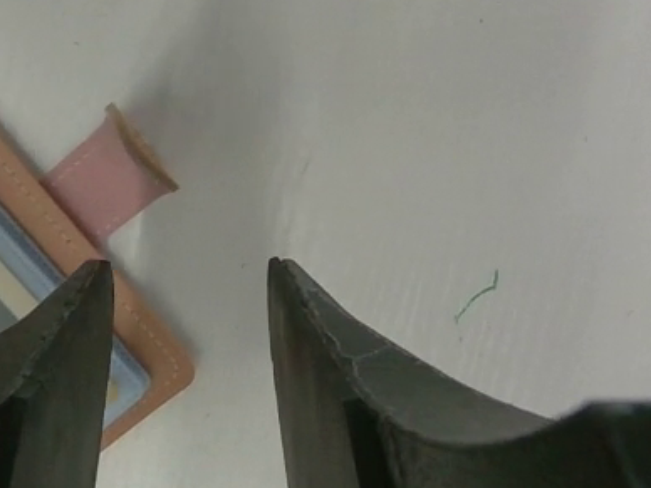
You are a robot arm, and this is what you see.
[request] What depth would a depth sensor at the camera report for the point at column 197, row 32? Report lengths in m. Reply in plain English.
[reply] I'd estimate 0.167m.
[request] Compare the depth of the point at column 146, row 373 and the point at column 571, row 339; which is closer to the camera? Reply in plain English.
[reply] That's the point at column 146, row 373.
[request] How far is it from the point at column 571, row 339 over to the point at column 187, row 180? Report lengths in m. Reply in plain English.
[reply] About 0.112m.
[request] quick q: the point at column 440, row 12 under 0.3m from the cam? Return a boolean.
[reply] True
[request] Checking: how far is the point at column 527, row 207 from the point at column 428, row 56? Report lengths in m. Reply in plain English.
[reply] ~0.048m
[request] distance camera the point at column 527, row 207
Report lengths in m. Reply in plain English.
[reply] I'd estimate 0.199m.
